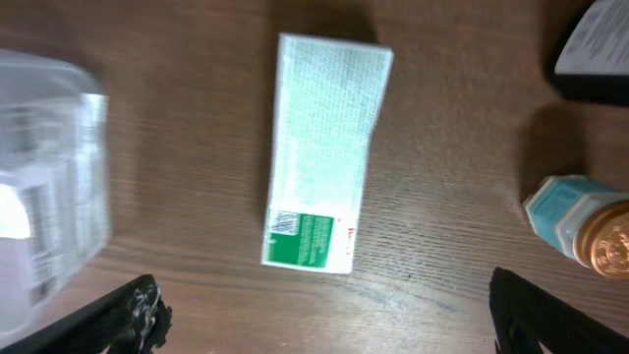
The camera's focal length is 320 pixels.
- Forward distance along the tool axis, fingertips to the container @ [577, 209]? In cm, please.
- 7.2 cm
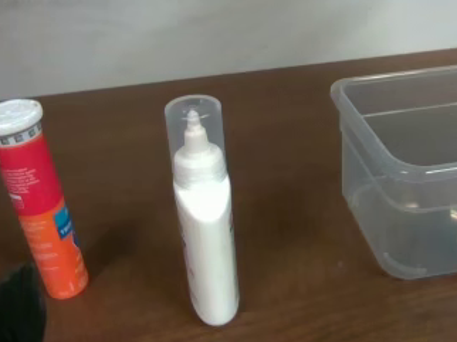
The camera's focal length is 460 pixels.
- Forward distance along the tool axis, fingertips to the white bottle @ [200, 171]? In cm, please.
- 13.3 cm
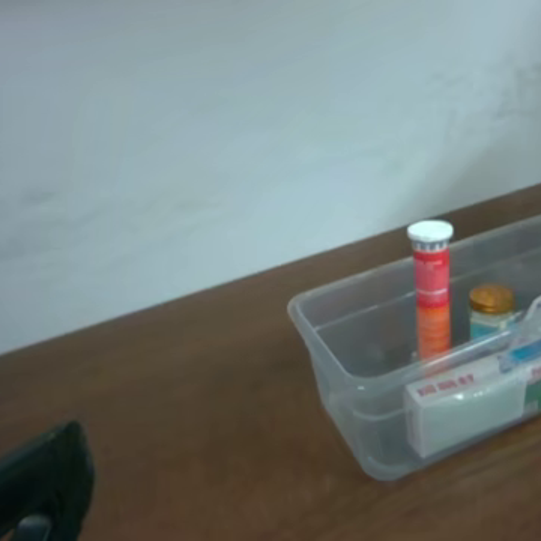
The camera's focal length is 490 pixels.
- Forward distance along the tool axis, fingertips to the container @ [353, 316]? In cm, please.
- 28.7 cm
